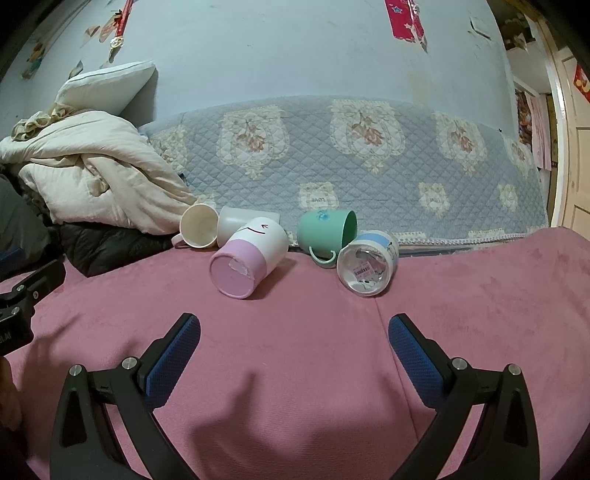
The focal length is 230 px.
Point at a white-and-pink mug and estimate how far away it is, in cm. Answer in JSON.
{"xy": [249, 257], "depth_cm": 25.2}
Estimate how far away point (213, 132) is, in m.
0.524
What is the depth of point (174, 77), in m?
0.535
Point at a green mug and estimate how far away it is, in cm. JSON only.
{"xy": [328, 233], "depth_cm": 36.2}
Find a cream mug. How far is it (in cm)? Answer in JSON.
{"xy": [199, 225], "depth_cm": 40.0}
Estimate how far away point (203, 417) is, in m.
0.122
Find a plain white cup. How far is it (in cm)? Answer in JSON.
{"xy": [231, 223], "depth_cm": 38.7}
